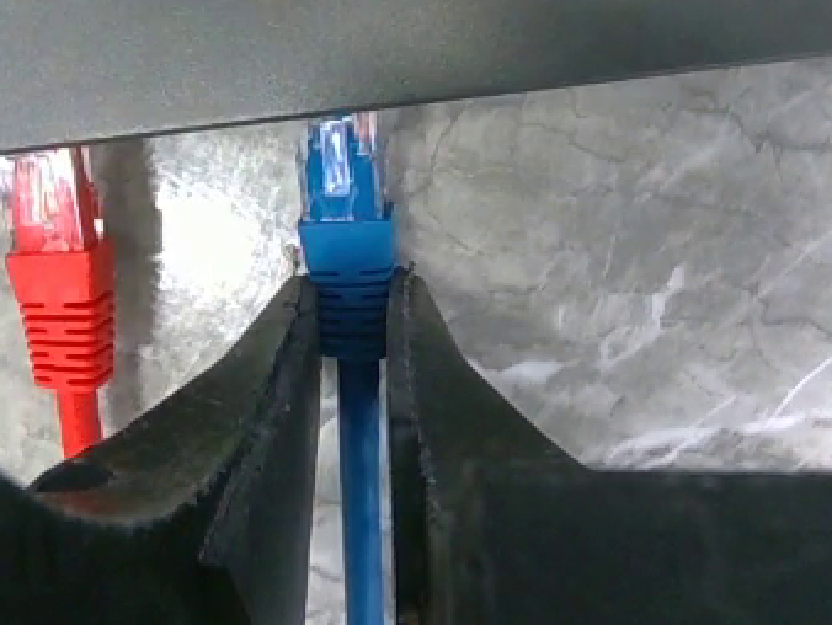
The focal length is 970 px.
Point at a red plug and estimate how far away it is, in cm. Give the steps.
Pixel: (60, 262)
Opposite edges: (20, 312), (111, 289)
Apparent span = sqrt((111 - 20)**2 + (312 - 289)**2) = 94 px
Actual span ~ 1.4 cm
Distance = focal length * actual span / apparent span = 970 * 1.4 / 94 = 14.4 cm
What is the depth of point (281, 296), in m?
0.13
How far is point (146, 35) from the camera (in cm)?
12.4
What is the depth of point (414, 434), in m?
0.08
